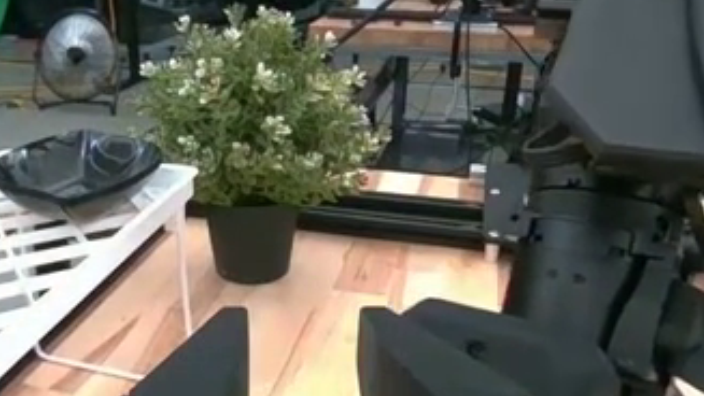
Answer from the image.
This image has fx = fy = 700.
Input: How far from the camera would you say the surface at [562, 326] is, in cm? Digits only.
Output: 25.8
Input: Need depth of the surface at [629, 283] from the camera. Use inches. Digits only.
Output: 10.3
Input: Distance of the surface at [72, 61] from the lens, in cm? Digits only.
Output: 394.9
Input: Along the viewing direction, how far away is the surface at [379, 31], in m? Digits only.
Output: 2.004
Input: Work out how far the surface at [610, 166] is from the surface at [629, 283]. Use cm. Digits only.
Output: 5.9
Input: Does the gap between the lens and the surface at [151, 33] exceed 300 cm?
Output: Yes
